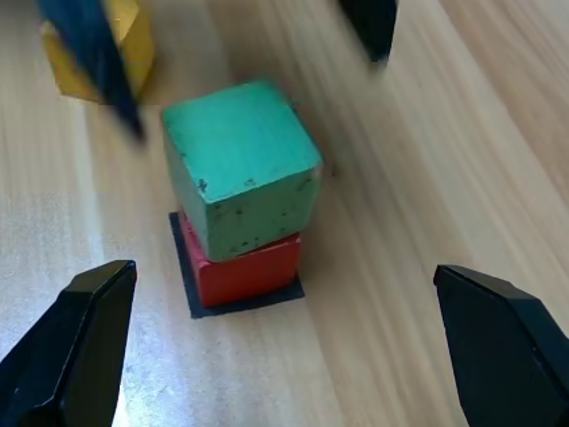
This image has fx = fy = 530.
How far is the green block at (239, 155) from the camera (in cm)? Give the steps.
Physical size ≈ 5.6 cm
Edges: (215, 93), (274, 240)
Size in pixels = sqrt((274 - 215)^2 + (240 - 93)^2) = 158 px
Depth = focal length * physical size / size in pixels = 530 * 5.6 / 158 = 18.8 cm
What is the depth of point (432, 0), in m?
0.33
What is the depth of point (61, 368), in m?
0.08
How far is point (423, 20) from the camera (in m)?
0.33
